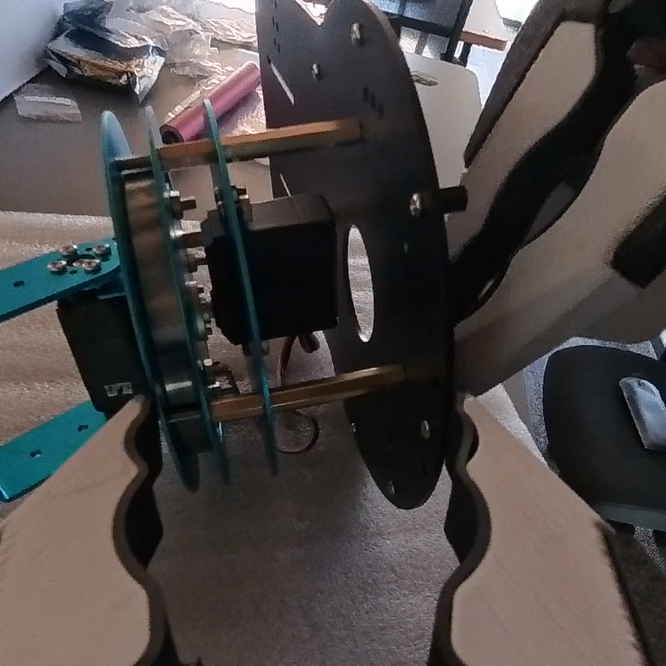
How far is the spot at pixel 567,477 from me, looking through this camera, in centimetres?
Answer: approximately 122 centimetres
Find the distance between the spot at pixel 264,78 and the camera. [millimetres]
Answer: approximately 316 millimetres
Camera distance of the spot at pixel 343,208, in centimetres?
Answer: approximately 19 centimetres
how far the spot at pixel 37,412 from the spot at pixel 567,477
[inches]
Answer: approximately 47 inches
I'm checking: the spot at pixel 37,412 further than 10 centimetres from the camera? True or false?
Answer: true
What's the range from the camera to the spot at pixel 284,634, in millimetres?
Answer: approximately 181 millimetres
